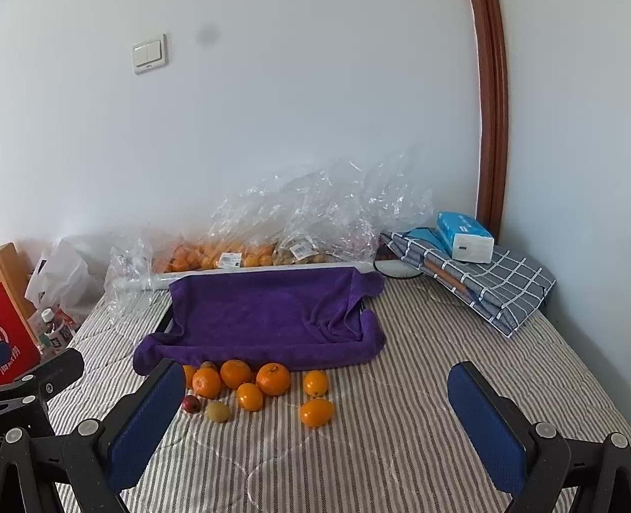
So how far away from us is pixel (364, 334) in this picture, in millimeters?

Depth: 421 millimeters.

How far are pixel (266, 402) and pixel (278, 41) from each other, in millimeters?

Around 686 millimeters, point to point.

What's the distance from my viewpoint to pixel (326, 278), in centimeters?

Approximately 56.5 centimeters.

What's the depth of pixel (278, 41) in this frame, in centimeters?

Estimated at 55.6 centimeters.

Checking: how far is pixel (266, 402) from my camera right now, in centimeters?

Close to 35.4 centimeters.

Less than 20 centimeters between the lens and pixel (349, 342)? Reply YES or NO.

NO

